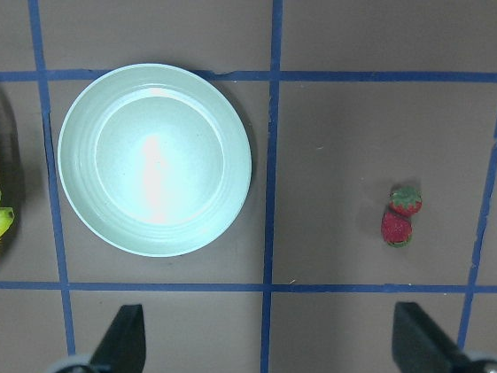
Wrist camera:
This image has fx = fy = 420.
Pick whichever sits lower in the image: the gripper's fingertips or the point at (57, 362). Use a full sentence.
In the image, the point at (57, 362) appears lower than the gripper's fingertips.
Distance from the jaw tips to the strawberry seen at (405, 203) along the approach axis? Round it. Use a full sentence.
Looking down the gripper's axis, the fingertips are behind the strawberry seen at (405, 203) by 0.28 metres.
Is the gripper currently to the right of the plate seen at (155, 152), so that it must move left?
yes
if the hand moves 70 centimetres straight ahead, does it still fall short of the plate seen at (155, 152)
no
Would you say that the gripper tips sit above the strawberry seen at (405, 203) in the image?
No.
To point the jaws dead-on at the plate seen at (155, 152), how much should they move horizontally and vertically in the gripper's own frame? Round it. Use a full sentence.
To center the plate seen at (155, 152) on the tool axis, the gripper moves 0.11 metres to the left and 0.04 metres up.
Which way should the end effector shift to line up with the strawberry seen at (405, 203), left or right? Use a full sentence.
Measured against the claw, the strawberry seen at (405, 203) lies right.
